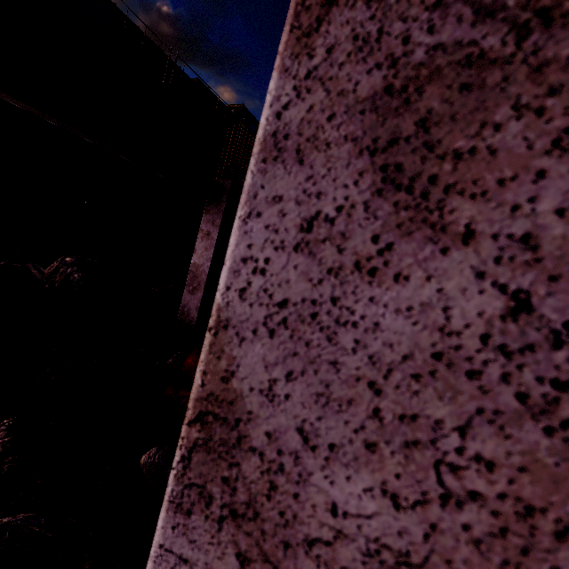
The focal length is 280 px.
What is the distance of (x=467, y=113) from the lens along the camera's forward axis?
227 mm

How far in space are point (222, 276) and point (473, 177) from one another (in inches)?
9.9

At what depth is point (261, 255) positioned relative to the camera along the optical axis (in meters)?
0.30

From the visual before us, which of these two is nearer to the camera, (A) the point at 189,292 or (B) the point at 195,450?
(B) the point at 195,450

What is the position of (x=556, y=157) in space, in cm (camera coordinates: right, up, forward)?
(19, 9, 20)

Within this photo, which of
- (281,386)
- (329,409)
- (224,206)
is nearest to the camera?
(329,409)

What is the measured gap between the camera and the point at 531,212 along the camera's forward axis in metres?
0.20

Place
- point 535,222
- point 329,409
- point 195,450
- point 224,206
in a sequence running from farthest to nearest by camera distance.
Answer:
point 224,206 → point 195,450 → point 329,409 → point 535,222

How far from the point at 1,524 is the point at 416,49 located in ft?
11.6

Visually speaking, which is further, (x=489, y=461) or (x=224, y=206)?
(x=224, y=206)

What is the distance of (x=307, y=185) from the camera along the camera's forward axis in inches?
11.2

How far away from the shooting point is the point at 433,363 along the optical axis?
0.23 meters

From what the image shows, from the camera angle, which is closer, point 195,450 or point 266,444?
point 266,444

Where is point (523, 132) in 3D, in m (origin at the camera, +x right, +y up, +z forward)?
(0.18, 0.11, 0.21)

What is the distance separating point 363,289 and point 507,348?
0.11 m

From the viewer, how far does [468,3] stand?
0.23m

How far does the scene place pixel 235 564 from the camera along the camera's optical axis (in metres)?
0.29

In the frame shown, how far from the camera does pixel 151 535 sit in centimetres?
315

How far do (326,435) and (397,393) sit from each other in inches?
3.0

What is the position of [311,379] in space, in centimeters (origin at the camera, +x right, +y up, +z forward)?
(3, -9, 27)

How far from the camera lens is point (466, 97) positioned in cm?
23

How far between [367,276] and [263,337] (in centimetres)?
12

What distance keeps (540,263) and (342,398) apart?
0.18 m
